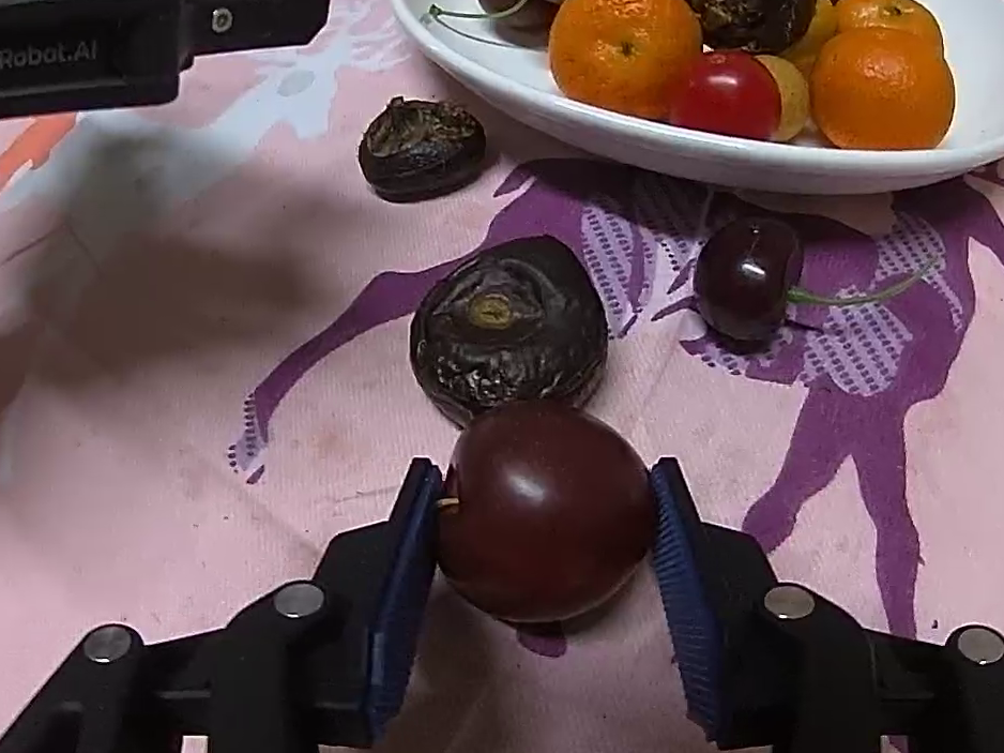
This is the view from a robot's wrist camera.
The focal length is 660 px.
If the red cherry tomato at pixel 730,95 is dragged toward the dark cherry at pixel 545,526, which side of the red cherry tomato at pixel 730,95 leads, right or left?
left
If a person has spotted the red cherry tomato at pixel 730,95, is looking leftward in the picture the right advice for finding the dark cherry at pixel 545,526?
yes
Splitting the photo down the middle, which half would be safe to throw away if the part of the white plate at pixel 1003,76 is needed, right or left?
left
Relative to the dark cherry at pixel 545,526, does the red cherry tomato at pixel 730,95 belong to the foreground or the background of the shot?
the background
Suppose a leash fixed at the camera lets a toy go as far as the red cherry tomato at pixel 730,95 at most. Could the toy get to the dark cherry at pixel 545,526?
yes
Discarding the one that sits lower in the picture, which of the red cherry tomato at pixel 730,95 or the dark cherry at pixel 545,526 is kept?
the red cherry tomato
